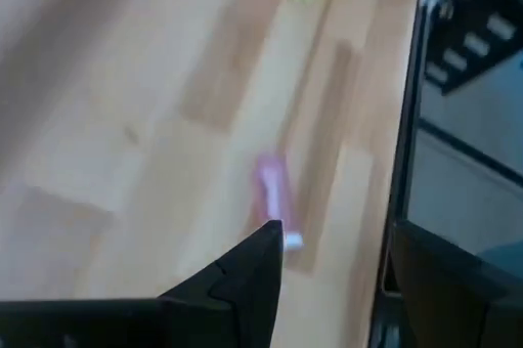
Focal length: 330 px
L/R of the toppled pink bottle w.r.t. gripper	Left.
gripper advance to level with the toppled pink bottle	11.3 cm.
